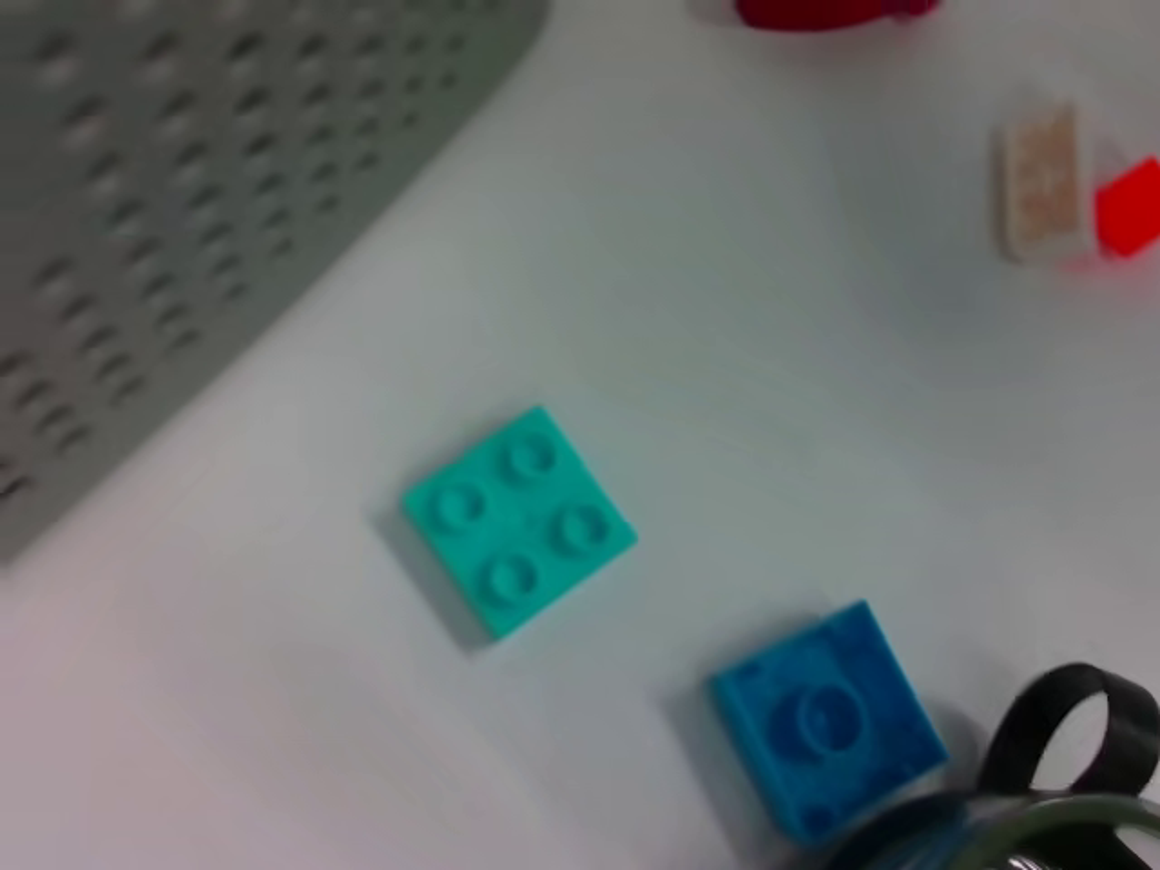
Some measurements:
### Sweeping across the image from its right edge, which of the teal block near (517, 521) or the blue block near (831, 733) would the gripper draw level with first?
A: the teal block
B: the blue block
B

### If the screen darkens row by row starting at the bottom, which of the teal block near (517, 521) or the blue block near (831, 733) goes dark first?
A: the teal block
B: the blue block
B

### Sorting by position in the frame with the lowest in the image listed first, which of the blue block near (831, 733) or the teal block near (517, 521) comes first?
A: the blue block
B: the teal block
A

### If we keep only the pixel columns to the right of the teal block near (517, 521)'s center, is the blue block near (831, 733)'s center kept?
A: no
B: yes
B

